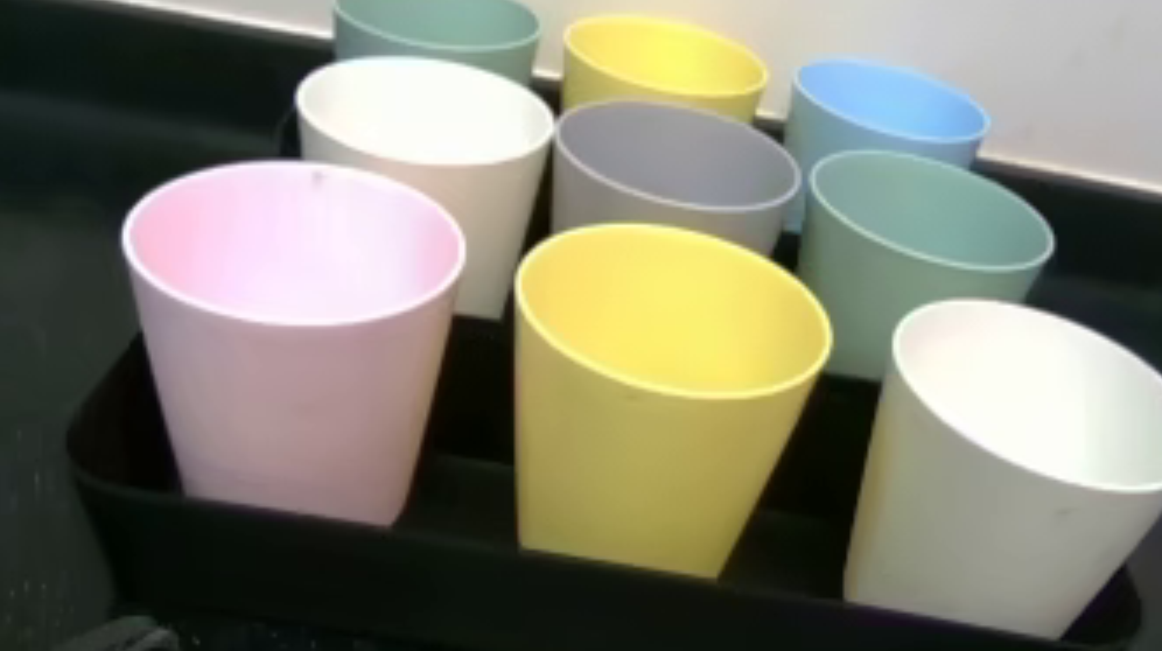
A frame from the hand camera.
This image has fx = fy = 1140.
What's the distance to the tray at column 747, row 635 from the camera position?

About 27.9 cm

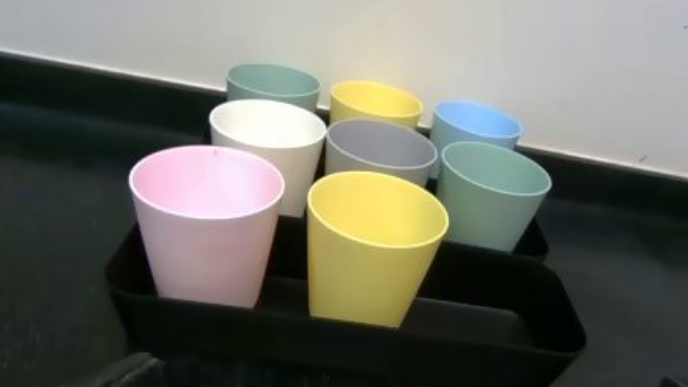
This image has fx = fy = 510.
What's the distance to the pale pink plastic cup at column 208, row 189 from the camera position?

About 29.6 cm

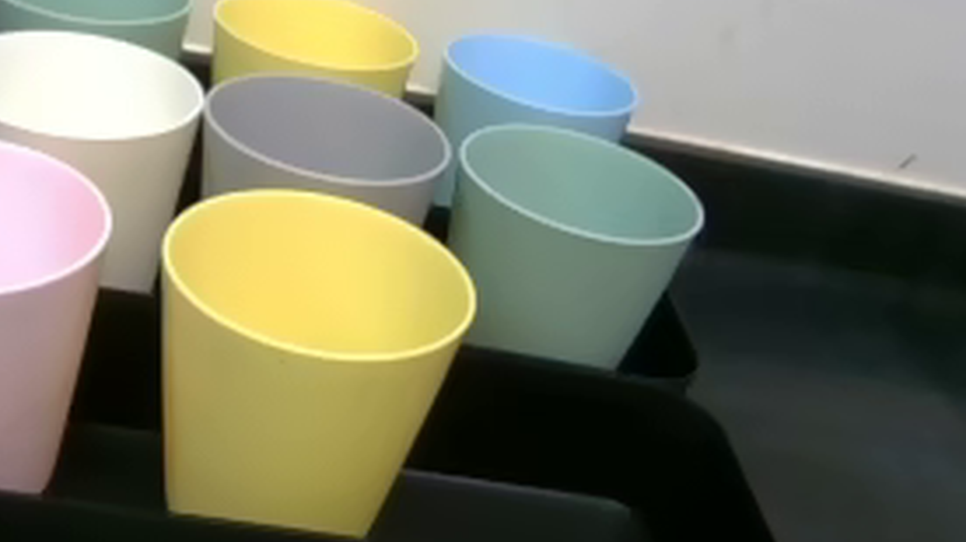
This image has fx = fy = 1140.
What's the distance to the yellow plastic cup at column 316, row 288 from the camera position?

About 31.1 cm

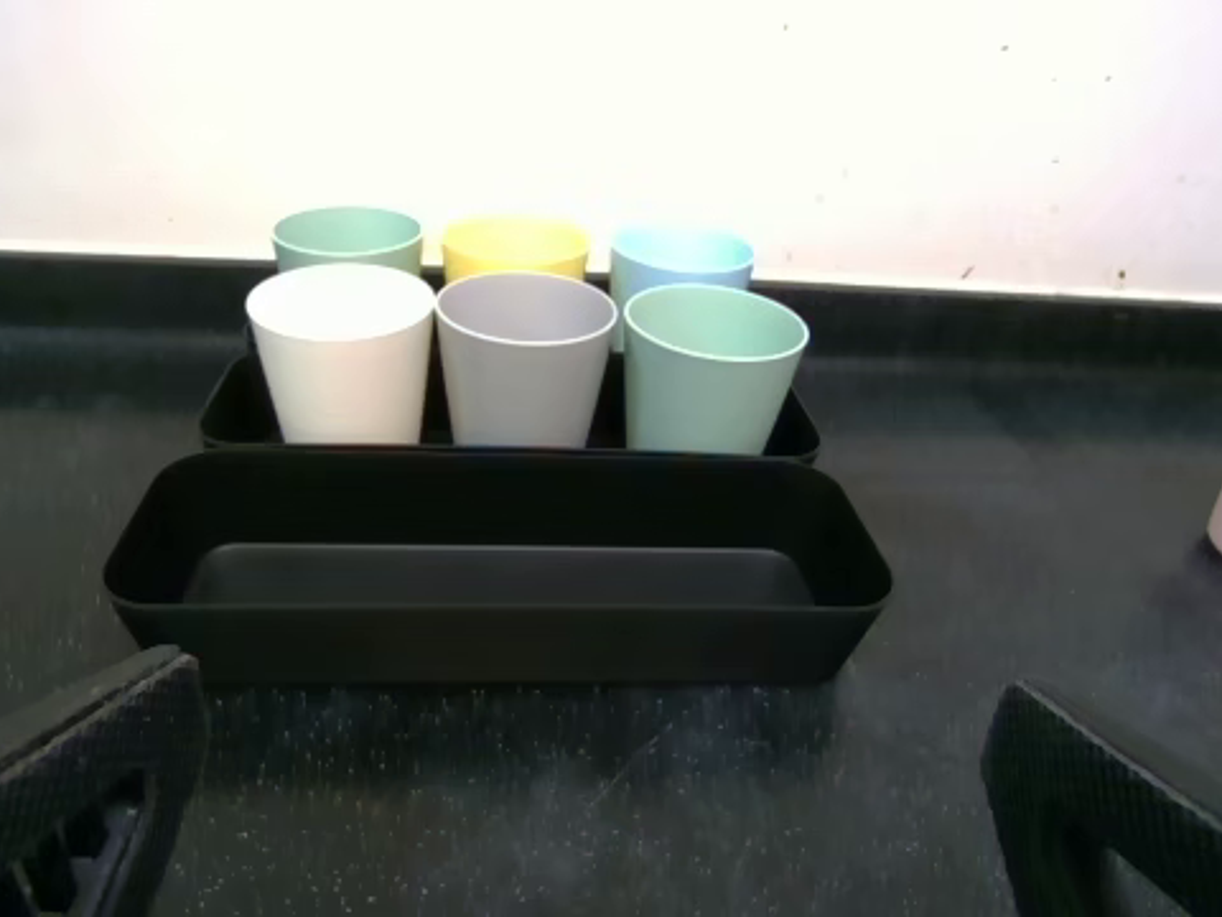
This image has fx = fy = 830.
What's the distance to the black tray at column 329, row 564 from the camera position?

About 33.3 cm

